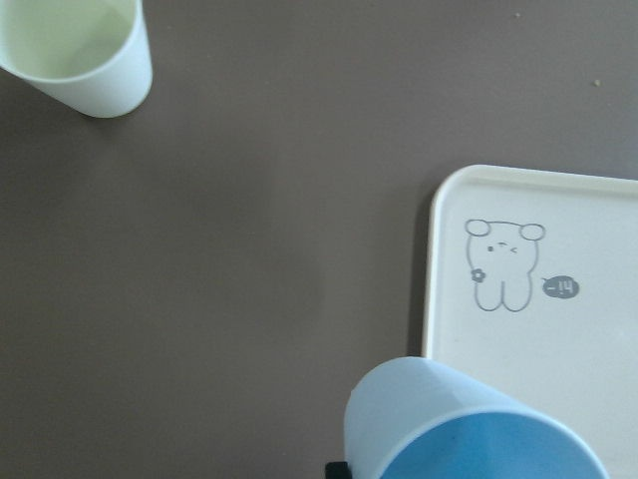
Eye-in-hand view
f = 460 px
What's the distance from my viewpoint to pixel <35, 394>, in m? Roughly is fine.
Somewhere near 0.28 m.
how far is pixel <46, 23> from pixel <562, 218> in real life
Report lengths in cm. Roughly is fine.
They're about 36 cm apart.
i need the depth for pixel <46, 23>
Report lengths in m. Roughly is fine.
Its depth is about 0.28 m.
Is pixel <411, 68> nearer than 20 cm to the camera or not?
no
